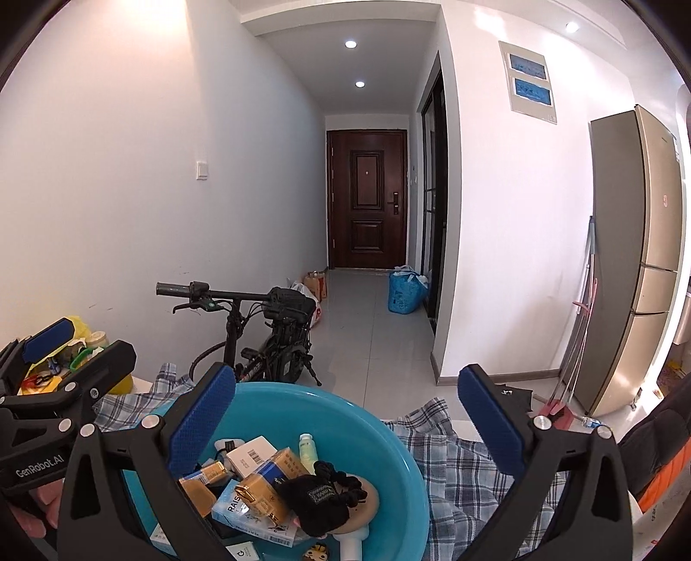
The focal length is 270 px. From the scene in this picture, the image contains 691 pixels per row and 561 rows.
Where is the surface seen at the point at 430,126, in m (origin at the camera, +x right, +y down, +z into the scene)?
(0.898, -1.689, 2.288)

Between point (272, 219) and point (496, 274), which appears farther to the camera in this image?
point (272, 219)

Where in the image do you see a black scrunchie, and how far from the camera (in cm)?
[328, 494], 19.0 cm

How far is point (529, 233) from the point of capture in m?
1.168

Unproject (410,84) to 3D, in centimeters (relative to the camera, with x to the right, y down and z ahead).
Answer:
(73.3, -223.2, 221.1)

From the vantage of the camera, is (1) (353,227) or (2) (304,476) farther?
(1) (353,227)

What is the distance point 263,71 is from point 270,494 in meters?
2.263

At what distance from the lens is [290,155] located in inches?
87.88

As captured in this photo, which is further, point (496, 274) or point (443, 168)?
point (443, 168)

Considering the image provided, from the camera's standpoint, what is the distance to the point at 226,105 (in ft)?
3.744

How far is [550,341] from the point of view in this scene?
1.335m

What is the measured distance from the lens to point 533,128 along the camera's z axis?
0.968 meters

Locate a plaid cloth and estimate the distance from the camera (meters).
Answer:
(467, 462), 0.280 meters

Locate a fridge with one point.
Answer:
(639, 259)

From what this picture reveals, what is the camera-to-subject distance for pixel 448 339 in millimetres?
1443

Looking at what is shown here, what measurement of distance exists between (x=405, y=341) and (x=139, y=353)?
6.042 feet

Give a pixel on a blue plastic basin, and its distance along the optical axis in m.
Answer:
[380, 432], 0.268 m

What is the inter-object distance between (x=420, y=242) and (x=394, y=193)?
113.6cm

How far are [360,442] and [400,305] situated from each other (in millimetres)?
2371

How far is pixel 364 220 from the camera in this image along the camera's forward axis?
3.930 metres

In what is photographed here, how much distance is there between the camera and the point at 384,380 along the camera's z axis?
5.341ft
